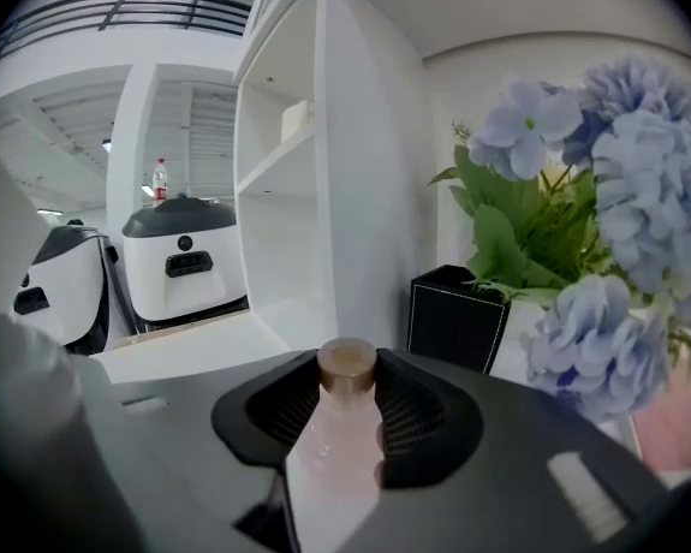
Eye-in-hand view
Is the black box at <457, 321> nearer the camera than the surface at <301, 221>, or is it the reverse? the black box at <457, 321>
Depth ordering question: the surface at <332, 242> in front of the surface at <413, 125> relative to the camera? yes
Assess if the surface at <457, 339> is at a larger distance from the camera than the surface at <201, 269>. no
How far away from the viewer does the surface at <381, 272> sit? 163 mm
